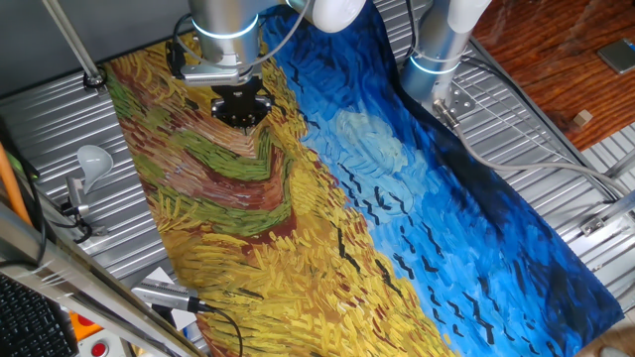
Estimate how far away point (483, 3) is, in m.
0.920
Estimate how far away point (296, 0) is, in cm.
64.4
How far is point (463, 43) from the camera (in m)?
1.015
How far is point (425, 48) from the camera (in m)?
1.034
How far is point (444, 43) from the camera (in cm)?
99.8
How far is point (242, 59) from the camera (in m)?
0.733
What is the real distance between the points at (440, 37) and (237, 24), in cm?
50.5
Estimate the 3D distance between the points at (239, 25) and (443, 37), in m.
0.504
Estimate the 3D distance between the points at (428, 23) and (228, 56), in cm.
48.9
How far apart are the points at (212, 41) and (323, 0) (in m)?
0.186
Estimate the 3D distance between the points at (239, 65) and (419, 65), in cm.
51.2
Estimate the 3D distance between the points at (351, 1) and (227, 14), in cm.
17.5
